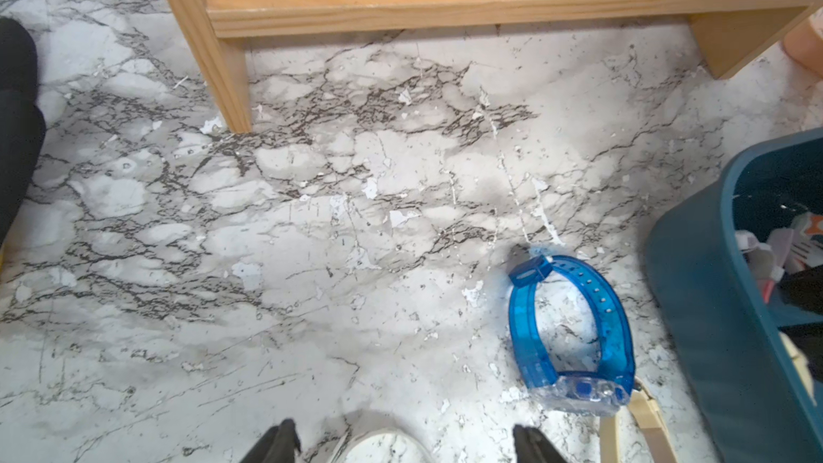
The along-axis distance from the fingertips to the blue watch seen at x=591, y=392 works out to 5.4 cm.
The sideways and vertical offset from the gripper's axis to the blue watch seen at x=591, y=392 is 8.5 cm to the right and 4.3 cm down.
